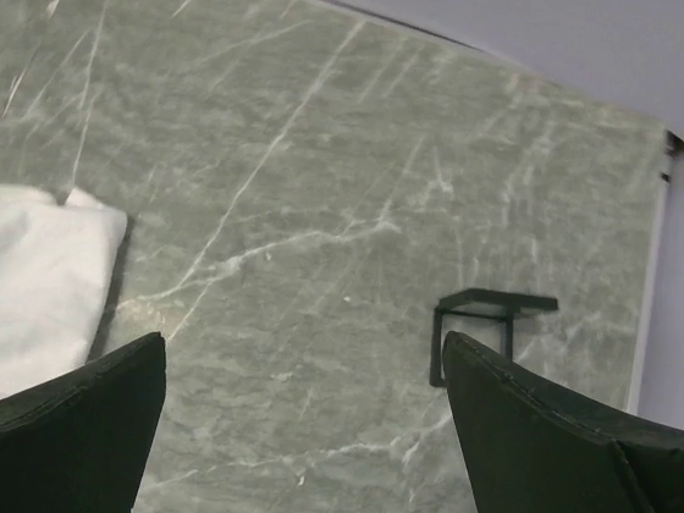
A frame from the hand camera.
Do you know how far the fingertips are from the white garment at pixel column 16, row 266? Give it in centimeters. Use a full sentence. The Euclidean distance from the gripper fingertips to the white garment at pixel column 16, row 266 is 33.9 cm.
